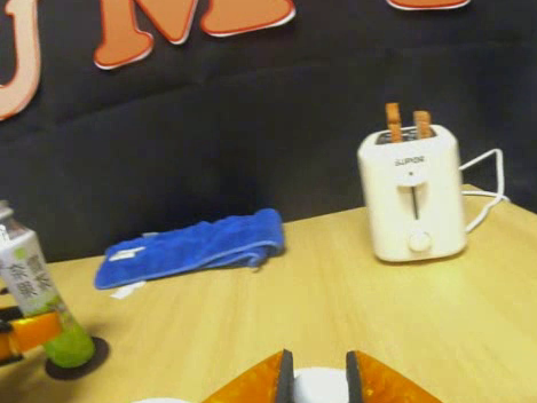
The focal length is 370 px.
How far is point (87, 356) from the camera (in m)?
0.311
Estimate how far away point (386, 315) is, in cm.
34.8
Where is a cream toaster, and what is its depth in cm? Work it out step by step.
Position in the image: (413, 196)
Edge pixels: (364, 197), (460, 187)
Size in pixels = √((460 − 364)² + (197 − 187)²) = 97 px
Real size ≈ 12.1 cm
Depth = focal length × real size / size in pixels = 370 × 12.1 / 97 = 46.2 cm
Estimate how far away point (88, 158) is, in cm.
63.5
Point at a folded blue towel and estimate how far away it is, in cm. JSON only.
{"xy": [190, 246], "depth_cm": 59.8}
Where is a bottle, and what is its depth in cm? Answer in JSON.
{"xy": [20, 284], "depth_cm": 25.6}
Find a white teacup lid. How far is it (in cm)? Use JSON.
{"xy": [322, 397], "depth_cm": 11.5}
